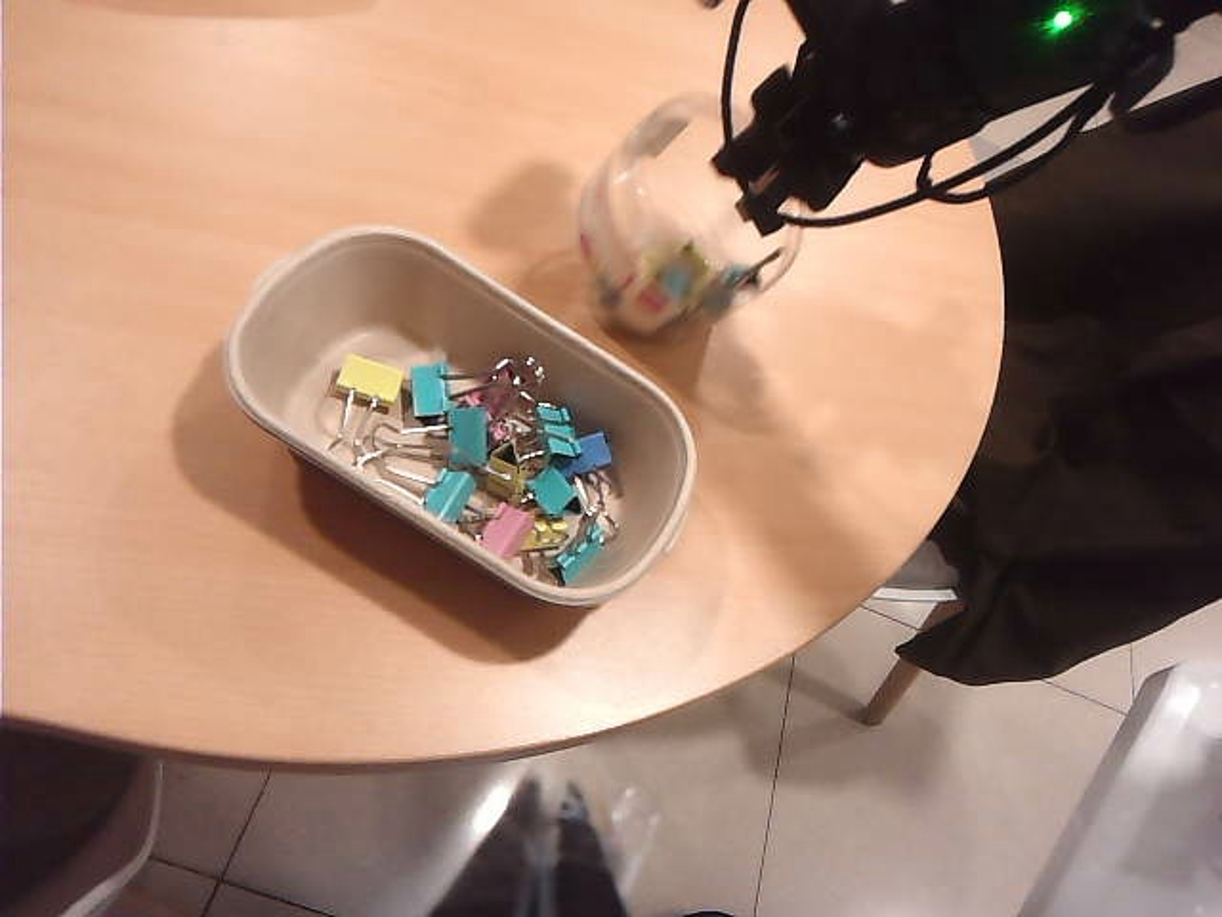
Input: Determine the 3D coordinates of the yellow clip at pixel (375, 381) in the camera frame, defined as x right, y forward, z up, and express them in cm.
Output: (-10.9, 37.7, 3.5)
